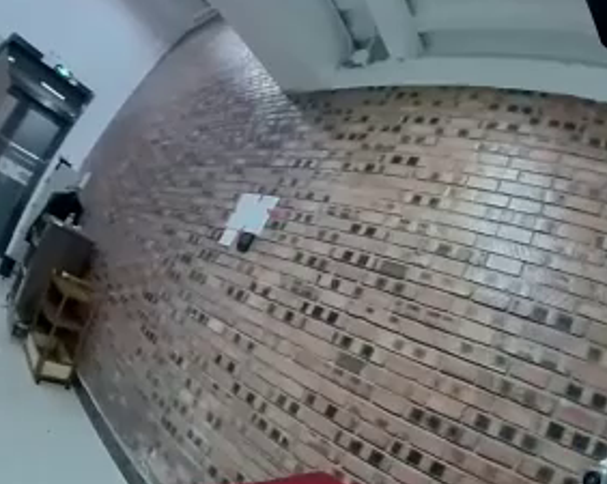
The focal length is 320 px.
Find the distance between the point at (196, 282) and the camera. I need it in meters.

1.816 m or so.

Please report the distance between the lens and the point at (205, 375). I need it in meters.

1.445 m from the camera.

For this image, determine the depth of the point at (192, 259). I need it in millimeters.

Roughly 1957 mm.

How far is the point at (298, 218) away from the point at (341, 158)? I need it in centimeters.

They're about 36.5 cm apart.

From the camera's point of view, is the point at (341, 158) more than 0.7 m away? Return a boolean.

true

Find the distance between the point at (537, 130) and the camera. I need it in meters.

The camera is 1.123 m from the point at (537, 130).

